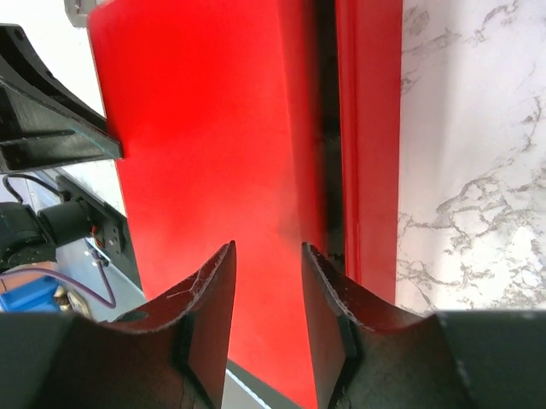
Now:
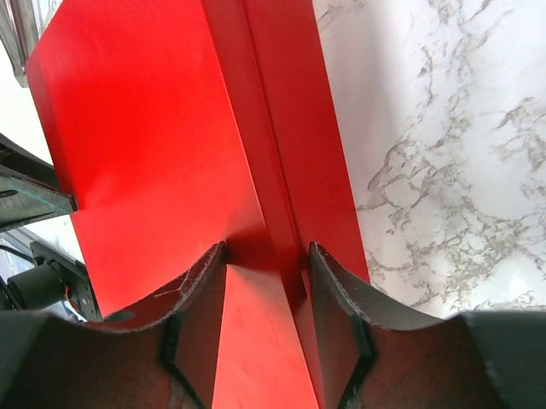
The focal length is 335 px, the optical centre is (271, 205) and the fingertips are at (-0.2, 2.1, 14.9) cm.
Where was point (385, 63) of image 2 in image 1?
[490, 102]
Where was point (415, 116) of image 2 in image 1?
[505, 158]
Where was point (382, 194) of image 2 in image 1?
[450, 218]
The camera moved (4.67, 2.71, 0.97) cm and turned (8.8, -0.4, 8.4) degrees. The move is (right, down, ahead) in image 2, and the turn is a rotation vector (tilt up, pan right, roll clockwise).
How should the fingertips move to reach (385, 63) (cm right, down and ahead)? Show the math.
Same point in image 1: (490, 102)
Lens distortion: small
Without the rotation = (490, 102) rotated by (-8.8, 0.4, -8.4) degrees = (471, 126)
Disparity in x = 471 − 385 = 86 px
Pixels from centre = 471 − 271 = 200 px
Depth = (focal length × move right − pixels from centre × move ahead) ÷ disparity = (335 × 4.67 − 200 × 0.97) ÷ 86 = (1564.45 − 194) ÷ 86 = 1370.45 ÷ 86 = 15.9 cm
Right of the camera = (x − centre x) × depth ÷ focal length = (385 − 271) × 15.9 ÷ 335 = 5.4 cm
Down from the camera = (y − centre y) × depth ÷ focal length = (63 − 205) × 15.9 ÷ 335 = -6.7 cm
Offset = (right, down, depth) − fingertips = (5.4, -6.7, 15.9) − (-0.2, 2.1, 14.9) = (5.6, -8.8, 1.0) cm
Between the fingers? no
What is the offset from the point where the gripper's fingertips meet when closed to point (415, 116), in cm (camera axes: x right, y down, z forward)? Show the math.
Same point in image 1: (505, 158)
Lens distortion: small
Without the rotation = (505, 158) rotated by (-8.8, 0.4, -8.4) degrees = (499, 176)
Disparity in x = 499 − 415 = 84 px
Pixels from centre = 499 − 271 = 228 px
Depth = (focal length × move right − pixels from centre × move ahead) ÷ disparity = (335 × 4.67 − 228 × 0.97) ÷ 84 = (1564.45 − 221.16) ÷ 84 = 1343.29 ÷ 84 = 16.0 cm
Right of the camera = (x − centre x) × depth ÷ focal length = (415 − 271) × 16.0 ÷ 335 = 6.9 cm
Down from the camera = (y − centre y) × depth ÷ focal length = (116 − 205) × 16.0 ÷ 335 = -4.3 cm
Offset = (right, down, depth) − fingertips = (6.9, -4.3, 16.0) − (-0.2, 2.1, 14.9) = (7.1, -6.4, 1.1) cm
Between the fingers? no
